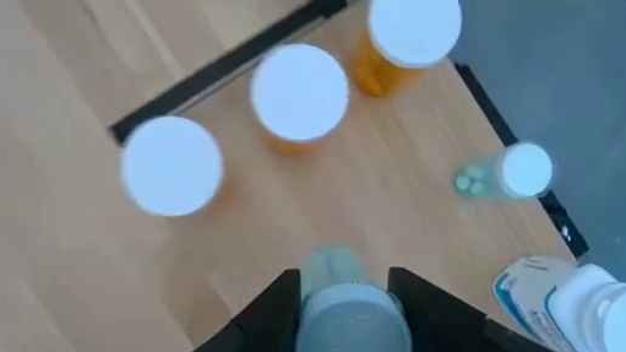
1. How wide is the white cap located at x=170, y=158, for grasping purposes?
4.6 centimeters
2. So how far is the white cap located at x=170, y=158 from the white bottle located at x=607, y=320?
21.3 centimeters
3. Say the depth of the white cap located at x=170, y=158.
17.8 centimeters
